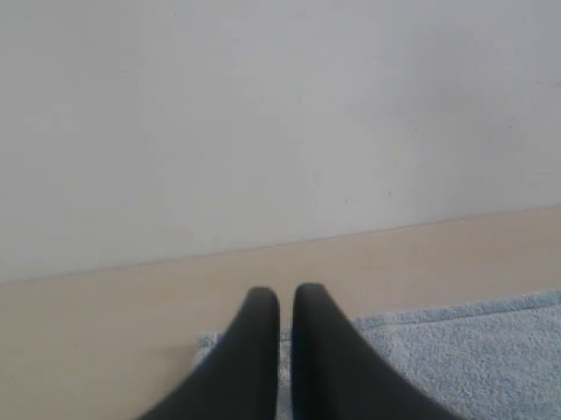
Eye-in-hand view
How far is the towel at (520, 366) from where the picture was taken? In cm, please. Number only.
44.0
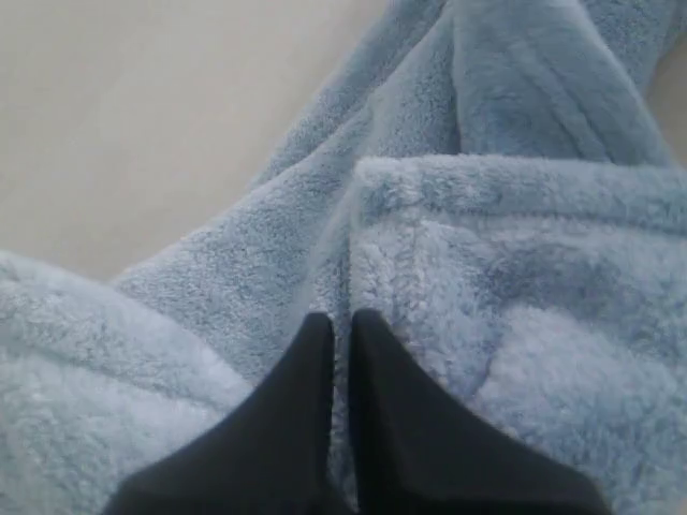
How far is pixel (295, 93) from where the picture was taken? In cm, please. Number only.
21.5
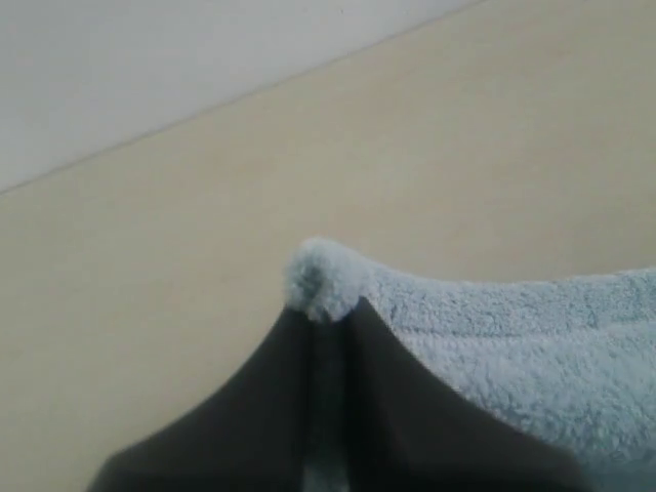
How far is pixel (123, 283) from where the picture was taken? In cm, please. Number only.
42.0
